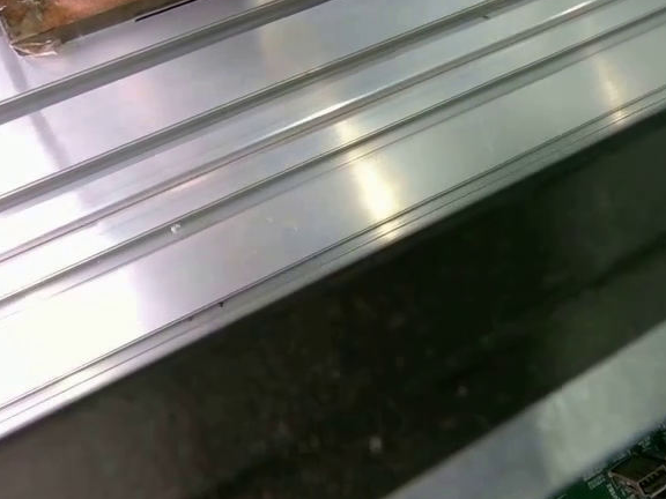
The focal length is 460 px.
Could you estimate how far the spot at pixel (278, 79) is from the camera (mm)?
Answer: 216
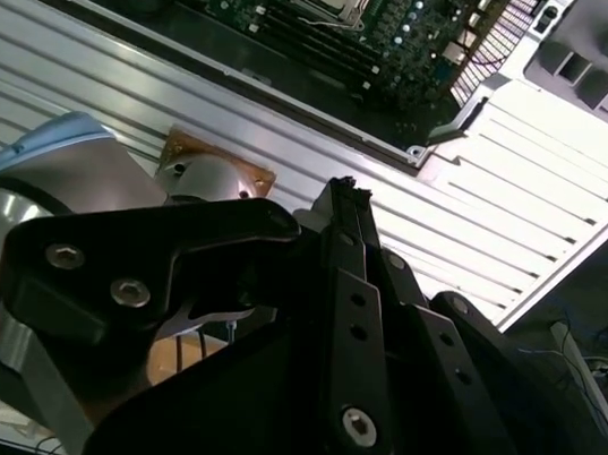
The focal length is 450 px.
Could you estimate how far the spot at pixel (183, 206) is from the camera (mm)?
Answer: 106
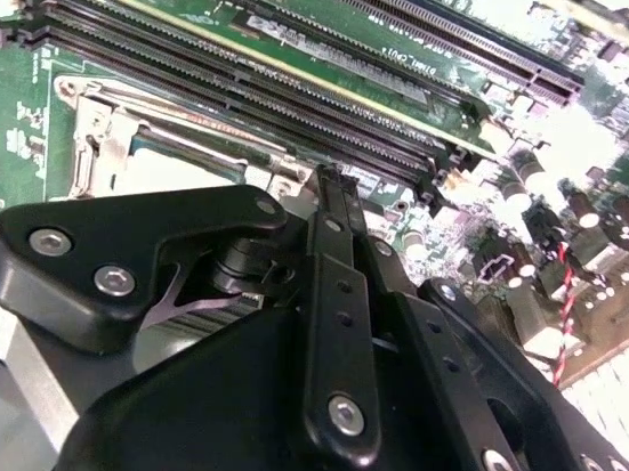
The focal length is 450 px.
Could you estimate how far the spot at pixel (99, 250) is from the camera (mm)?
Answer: 77
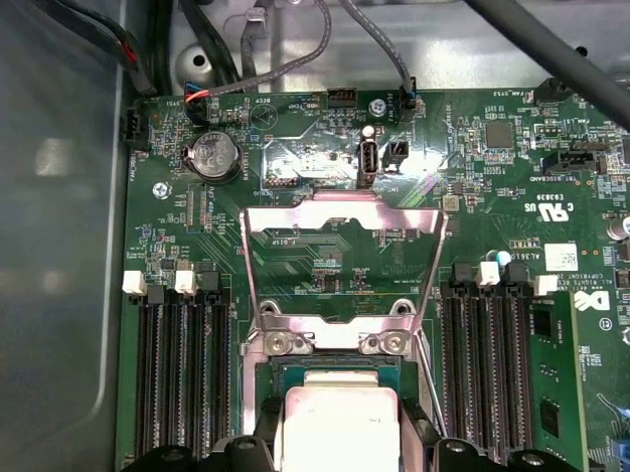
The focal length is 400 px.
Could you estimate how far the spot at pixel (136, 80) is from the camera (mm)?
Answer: 168
